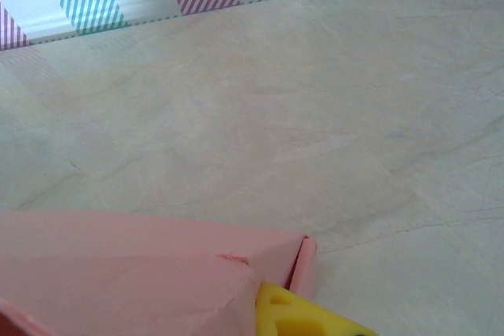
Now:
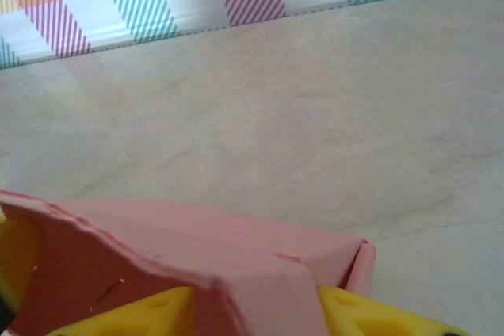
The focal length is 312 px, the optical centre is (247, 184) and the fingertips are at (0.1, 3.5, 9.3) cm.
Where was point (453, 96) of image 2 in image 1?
[411, 89]
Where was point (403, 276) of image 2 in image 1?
[367, 286]
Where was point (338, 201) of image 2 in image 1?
[299, 207]
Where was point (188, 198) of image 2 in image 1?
[139, 211]
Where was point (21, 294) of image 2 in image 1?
out of view
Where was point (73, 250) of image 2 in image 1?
out of view
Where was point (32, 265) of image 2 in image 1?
out of view
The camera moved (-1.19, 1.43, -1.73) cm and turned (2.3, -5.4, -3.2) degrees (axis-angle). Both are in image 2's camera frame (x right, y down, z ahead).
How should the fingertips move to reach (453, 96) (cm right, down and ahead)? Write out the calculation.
In image 1: (411, 89)
Lens distortion: small
Corrected for the turn = (411, 89) rotated by (-2.3, 5.4, 3.2) degrees = (454, 108)
Disparity in y = 108 - 96 = 12 px
Pixels from centre = 108 - 184 = -76 px
Depth = (focal length * move down - pixels from centre * move ahead) / disparity = (312 * 1.43 - (-76) * (-1.73)) / 12 = (446.16 - 131.48) / 12 = 314.68 / 12 = 26.2 cm
Right of the camera ~ 17.5 cm
Down from the camera ~ -7.5 cm
From the fingertips = (right, down, depth) - fingertips = (17.5, -7.5, 26.2) - (0.1, 3.5, 9.3) = (17.4, -11.0, 16.9) cm
Between the fingers? no
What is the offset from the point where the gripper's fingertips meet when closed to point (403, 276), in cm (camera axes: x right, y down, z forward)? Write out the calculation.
In image 1: (367, 286)
Lens distortion: small
Corrected for the turn = (367, 286) rotated by (-2.3, 5.4, 3.2) degrees = (398, 312)
Disparity in y = 312 - 276 = 36 px
Pixels from centre = 312 - 184 = 128 px
Depth = (focal length * move down - pixels from centre * move ahead) / disparity = (312 * 1.43 - 128 * (-1.73)) / 36 = (446.16 - (-221.44)) / 36 = 667.6 / 36 = 18.5 cm
Right of the camera = (x - centre x) * depth / focal length = (403 - 247) * 18.5 / 312 = 9.2 cm
Down from the camera = (y - centre y) * depth / focal length = (276 - 184) * 18.5 / 312 = 5.5 cm
From the fingertips = (right, down, depth) - fingertips = (9.2, 5.5, 18.5) - (0.1, 3.5, 9.3) = (9.1, 2.0, 9.2) cm
Between the fingers? no
